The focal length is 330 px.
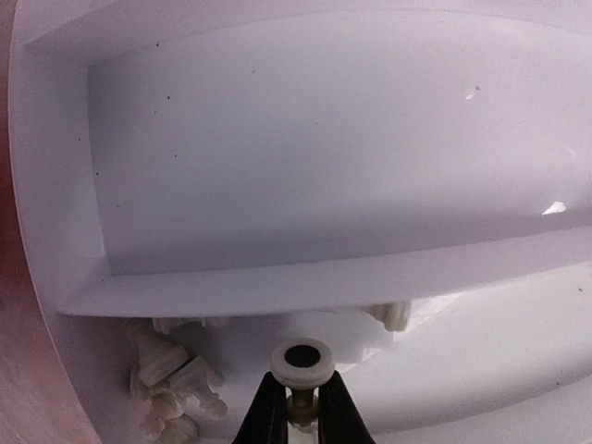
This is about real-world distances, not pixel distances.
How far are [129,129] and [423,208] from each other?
98 millimetres

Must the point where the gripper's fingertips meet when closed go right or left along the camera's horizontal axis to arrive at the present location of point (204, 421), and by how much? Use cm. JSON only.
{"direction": "left", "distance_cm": 4.0}

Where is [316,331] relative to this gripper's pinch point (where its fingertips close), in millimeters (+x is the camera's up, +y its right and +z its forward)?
(15, 5, 9)

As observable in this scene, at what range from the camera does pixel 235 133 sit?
3.71 inches

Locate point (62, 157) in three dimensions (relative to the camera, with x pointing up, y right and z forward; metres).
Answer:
(0.021, -0.074, 0.084)

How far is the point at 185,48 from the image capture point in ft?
0.30

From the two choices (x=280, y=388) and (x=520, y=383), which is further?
(x=520, y=383)

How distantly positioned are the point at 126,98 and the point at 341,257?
0.09 m

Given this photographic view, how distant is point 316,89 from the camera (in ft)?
0.30

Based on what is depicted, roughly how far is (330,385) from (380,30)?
0.10 meters

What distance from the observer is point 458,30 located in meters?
0.08

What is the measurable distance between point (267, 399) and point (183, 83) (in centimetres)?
9.5

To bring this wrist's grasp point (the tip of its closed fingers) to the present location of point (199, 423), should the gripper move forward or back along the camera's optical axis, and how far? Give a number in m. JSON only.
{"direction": "forward", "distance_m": 0.022}

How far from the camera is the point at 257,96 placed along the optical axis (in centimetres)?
9.2

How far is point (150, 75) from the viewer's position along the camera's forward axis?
92 millimetres

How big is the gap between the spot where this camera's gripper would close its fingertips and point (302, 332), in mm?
17

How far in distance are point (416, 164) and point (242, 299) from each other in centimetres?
6.3

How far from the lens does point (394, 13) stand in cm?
8.5

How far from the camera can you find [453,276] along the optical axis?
0.08 metres

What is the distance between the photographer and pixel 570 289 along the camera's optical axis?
0.10 meters

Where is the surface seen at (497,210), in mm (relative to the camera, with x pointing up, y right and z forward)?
(4, 66, 94)

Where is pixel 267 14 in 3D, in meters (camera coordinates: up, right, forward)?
(0.064, -0.009, 0.086)
